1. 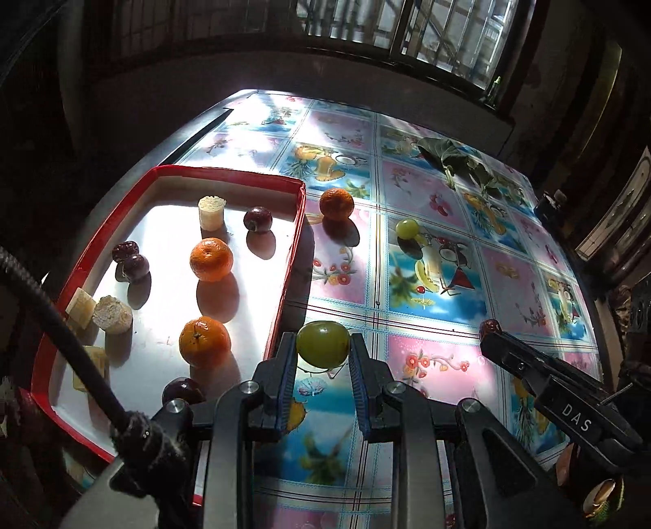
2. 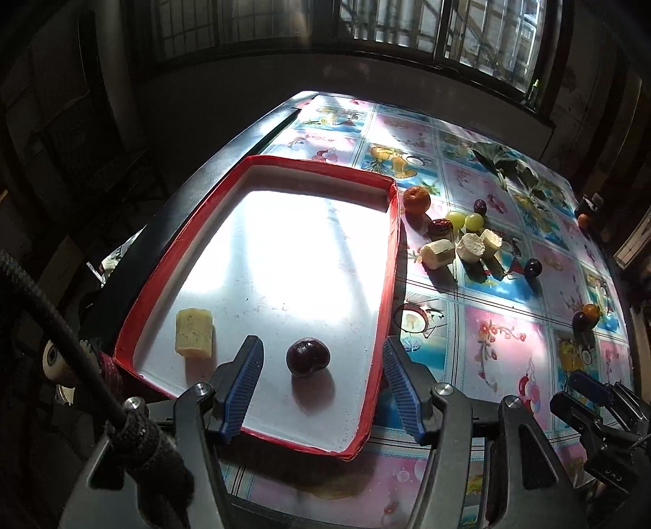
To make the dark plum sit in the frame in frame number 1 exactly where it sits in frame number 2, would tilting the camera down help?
no
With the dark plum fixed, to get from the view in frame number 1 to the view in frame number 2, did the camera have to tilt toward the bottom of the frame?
no
